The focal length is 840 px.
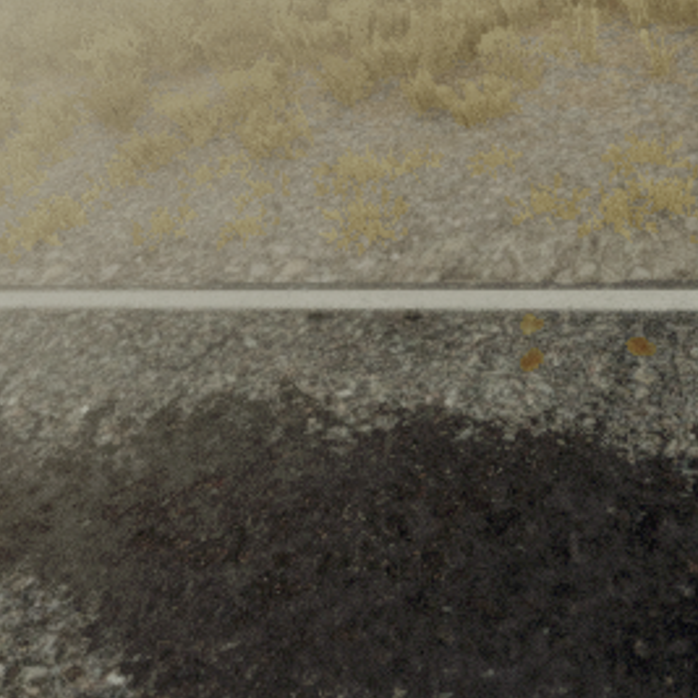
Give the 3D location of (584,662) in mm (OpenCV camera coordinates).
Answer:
(842, 1062, 3125)

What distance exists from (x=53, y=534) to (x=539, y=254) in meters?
2.89

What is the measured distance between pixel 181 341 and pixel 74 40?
553 cm

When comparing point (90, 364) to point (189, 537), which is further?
point (90, 364)

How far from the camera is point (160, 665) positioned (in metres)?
3.72

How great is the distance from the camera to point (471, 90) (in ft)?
19.9

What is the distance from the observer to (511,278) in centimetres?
482

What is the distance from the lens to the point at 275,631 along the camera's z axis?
3644 millimetres

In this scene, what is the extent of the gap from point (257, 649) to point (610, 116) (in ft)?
13.4

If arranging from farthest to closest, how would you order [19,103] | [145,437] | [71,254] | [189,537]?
[19,103]
[71,254]
[145,437]
[189,537]

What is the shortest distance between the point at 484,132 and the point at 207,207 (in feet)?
7.20

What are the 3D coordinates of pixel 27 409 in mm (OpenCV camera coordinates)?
(-1772, 272, 5179)

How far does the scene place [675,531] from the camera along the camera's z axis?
331 centimetres

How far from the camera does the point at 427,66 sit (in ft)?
22.0

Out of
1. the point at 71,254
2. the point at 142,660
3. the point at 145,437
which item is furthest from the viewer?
the point at 71,254

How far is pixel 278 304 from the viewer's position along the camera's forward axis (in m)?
5.17

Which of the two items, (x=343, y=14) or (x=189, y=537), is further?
(x=343, y=14)

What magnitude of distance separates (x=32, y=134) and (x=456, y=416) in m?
5.75

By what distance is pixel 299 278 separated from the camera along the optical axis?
548 centimetres

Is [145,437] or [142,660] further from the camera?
[145,437]

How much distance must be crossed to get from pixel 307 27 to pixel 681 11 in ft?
11.5

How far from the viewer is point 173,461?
4.50 m

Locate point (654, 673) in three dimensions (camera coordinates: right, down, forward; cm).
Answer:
(106, 107, 301)
